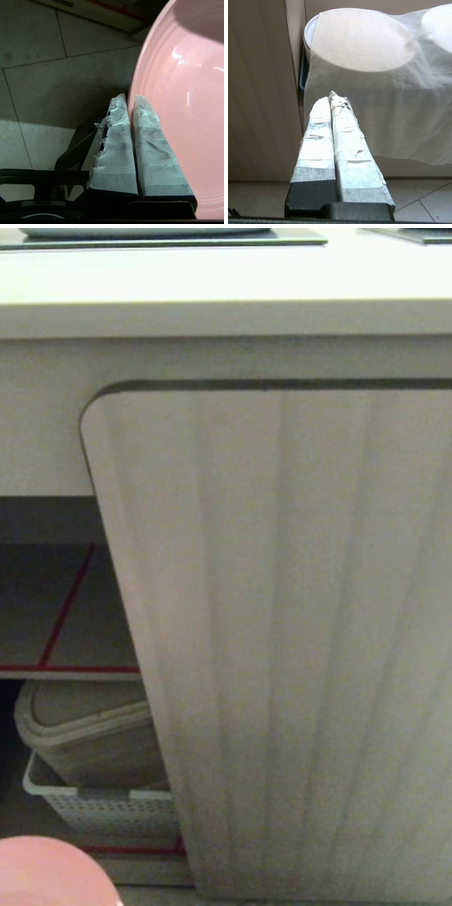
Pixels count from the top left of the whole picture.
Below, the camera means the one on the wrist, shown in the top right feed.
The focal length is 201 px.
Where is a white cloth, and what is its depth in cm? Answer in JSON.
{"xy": [393, 109], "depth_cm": 39.6}
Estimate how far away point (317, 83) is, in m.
0.373
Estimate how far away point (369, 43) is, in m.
0.405
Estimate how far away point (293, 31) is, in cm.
31.3
